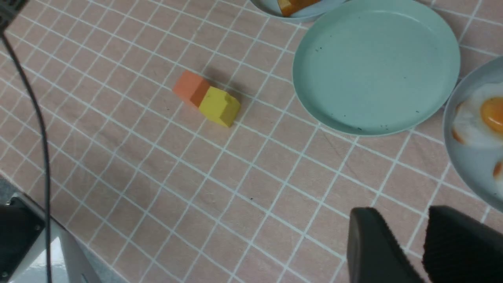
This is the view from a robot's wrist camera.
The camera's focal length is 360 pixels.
The span of the orange cube seen at (x=191, y=87) from edge to edge is 1.7in.
